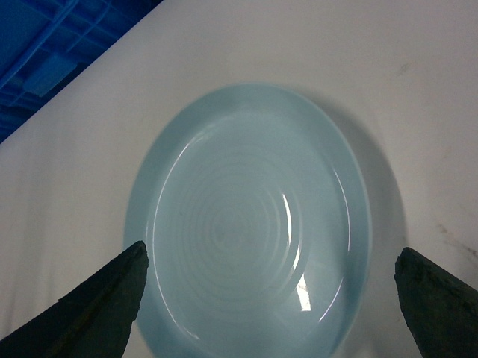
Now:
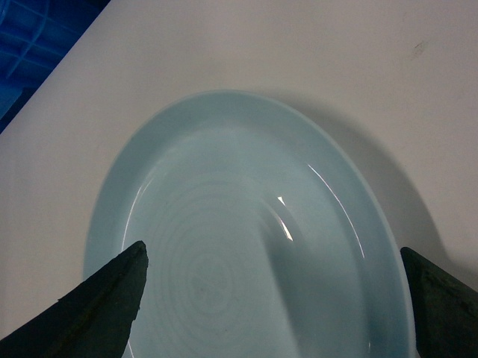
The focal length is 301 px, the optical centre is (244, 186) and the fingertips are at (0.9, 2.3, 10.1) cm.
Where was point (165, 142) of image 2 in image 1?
[206, 119]
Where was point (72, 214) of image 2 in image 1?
[115, 172]
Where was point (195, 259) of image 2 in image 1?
[220, 211]
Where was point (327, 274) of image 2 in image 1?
[320, 228]
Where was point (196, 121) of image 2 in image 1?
[234, 105]
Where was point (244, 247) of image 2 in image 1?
[260, 203]
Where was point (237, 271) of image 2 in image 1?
[253, 221]
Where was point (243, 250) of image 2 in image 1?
[259, 206]
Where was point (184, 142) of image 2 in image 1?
[222, 120]
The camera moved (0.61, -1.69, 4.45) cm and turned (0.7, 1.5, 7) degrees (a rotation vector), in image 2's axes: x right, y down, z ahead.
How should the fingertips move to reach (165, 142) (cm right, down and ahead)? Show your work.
Match in image 1: (206, 119)
Lens distortion: small
With the camera's turn undone = (206, 119) rotated by (-0.7, -1.5, -7) degrees = (190, 128)
Parallax in x = 190 − 165 = 25 px
Pixels from centre = 190 − 244 = -54 px
Depth = (focal length × move right − pixels from centre × move ahead) ÷ parallax = (301 × 0.61 − (-54) × 4.45) ÷ 25 = (183.61 − (-240.3)) ÷ 25 = 423.91 ÷ 25 = 17.0 cm
Right of the camera = (x − centre x) × depth ÷ focal length = (165 − 244) × 17.0 ÷ 301 = -4.5 cm
Down from the camera = (y − centre y) × depth ÷ focal length = (142 − 186) × 17.0 ÷ 301 = -2.5 cm
From the fingertips = (right, down, depth) − fingertips = (-4.5, -2.5, 17.0) − (0.9, 2.3, 10.1) = (-5.4, -4.8, 6.9) cm
Between the fingers? no
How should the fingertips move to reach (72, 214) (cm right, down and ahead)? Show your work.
Match in image 1: (115, 172)
Lens distortion: small
With the camera's turn undone = (115, 172) rotated by (-0.7, -1.5, -7) degrees = (105, 192)
Parallax in x = 105 − 72 = 33 px
Pixels from centre = 105 − 244 = -139 px
Depth = (focal length × move right − pixels from centre × move ahead) ÷ parallax = (301 × 0.61 − (-139) × 4.45) ÷ 33 = (183.61 − (-618.55)) ÷ 33 = 802.16 ÷ 33 = 24.3 cm
Right of the camera = (x − centre x) × depth ÷ focal length = (72 − 244) × 24.3 ÷ 301 = -13.9 cm
Down from the camera = (y − centre y) × depth ÷ focal length = (214 − 186) × 24.3 ÷ 301 = 2.3 cm
From the fingertips = (right, down, depth) − fingertips = (-13.9, 2.3, 24.3) − (0.9, 2.3, 10.1) = (-14.8, 0.0, 14.2) cm
Between the fingers? no
